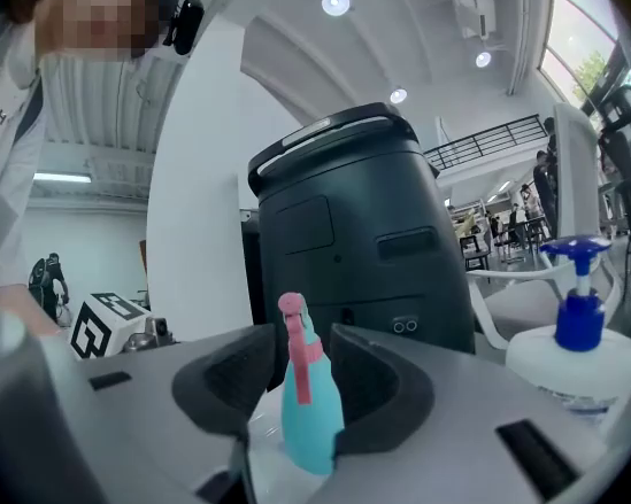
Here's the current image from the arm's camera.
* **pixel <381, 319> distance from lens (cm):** 34
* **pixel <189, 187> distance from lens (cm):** 35
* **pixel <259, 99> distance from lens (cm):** 192
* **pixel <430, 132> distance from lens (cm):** 393
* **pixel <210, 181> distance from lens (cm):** 40
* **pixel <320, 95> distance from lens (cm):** 357
